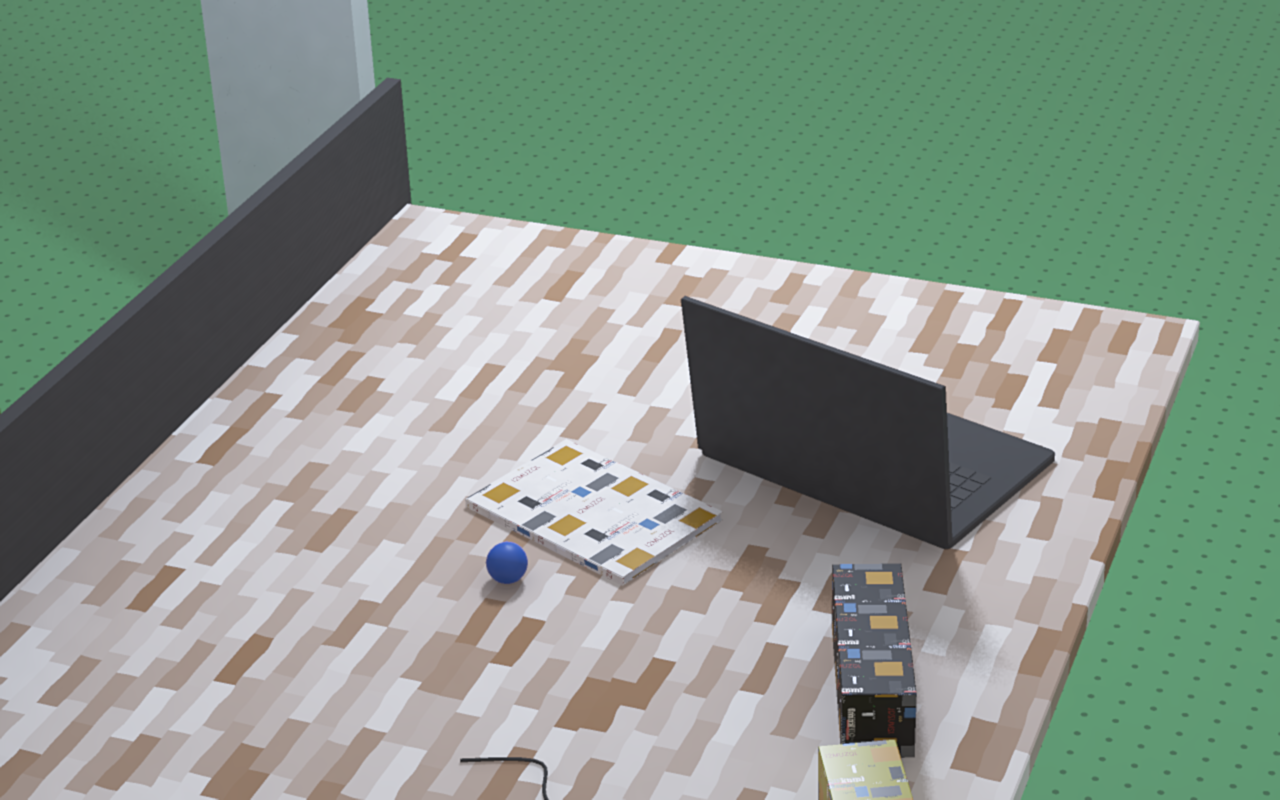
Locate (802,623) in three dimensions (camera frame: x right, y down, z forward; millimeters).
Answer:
(160, 221, 2457)

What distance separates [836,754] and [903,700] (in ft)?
0.32

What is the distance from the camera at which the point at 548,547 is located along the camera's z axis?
101.69 inches

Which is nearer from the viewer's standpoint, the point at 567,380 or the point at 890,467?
the point at 890,467

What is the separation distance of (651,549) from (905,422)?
29.3 centimetres

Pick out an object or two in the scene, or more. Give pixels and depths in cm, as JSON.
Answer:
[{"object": "ball", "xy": [506, 562], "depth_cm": 250.4}, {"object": "laptop", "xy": [847, 429], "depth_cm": 255.3}]

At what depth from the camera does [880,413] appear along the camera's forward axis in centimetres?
250.8

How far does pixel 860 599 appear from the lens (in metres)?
2.36

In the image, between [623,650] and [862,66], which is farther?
[862,66]

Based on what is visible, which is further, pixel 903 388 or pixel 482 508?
pixel 482 508

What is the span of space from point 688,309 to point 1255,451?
1816 mm

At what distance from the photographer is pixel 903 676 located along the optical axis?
2.26 meters

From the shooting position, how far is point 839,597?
236.6cm

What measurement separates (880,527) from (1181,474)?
63.53 inches

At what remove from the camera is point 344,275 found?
3.12m

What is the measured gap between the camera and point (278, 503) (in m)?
2.67

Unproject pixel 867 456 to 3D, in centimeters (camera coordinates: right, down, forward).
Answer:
(23.4, 5.8, 255.5)

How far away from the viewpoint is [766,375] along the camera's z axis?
258.8 centimetres
